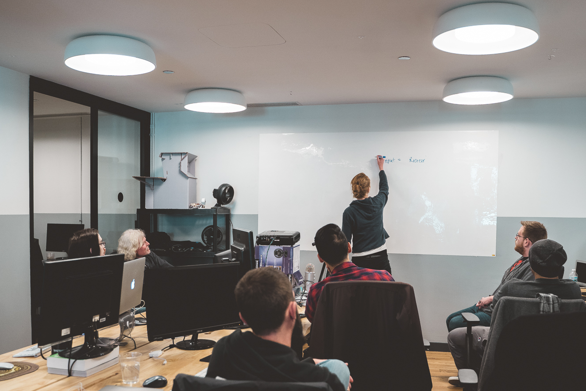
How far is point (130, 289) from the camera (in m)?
2.465
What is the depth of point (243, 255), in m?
3.158
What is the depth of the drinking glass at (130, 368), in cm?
180.1
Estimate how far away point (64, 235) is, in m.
4.441
